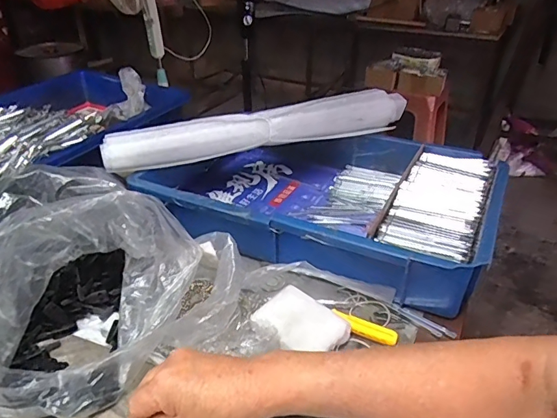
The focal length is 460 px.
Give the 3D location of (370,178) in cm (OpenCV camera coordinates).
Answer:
(13.7, -4.6, 68.3)

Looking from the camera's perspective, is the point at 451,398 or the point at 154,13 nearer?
the point at 451,398

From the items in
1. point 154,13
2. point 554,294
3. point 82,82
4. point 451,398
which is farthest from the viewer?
point 154,13

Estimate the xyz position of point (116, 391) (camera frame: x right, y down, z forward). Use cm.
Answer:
(-13.7, 15.5, 38.7)

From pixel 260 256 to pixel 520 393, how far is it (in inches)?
12.35

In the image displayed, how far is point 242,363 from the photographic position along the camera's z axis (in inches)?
13.12

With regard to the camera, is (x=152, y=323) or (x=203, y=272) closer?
(x=152, y=323)

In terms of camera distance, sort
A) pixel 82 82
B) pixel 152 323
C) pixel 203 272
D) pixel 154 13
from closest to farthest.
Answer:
1. pixel 152 323
2. pixel 203 272
3. pixel 82 82
4. pixel 154 13

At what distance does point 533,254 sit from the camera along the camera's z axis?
59.68 inches

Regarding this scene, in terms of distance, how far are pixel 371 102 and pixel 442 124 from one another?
4.127 feet

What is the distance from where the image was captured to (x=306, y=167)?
733 mm

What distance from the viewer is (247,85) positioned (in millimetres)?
2179

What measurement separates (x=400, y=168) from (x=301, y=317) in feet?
1.092

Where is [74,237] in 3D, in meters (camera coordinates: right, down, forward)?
(-0.203, 0.029, 0.456)

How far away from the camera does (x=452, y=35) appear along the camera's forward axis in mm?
1684

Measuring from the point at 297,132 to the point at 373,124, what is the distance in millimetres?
117

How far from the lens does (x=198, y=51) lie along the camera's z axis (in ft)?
7.598

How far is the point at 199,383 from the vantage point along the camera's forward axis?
320 millimetres

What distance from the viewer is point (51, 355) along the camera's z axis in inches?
16.72

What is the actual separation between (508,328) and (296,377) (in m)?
1.143

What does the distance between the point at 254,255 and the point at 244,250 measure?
0.044ft

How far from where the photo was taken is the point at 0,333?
15.87 inches

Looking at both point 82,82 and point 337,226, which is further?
point 82,82
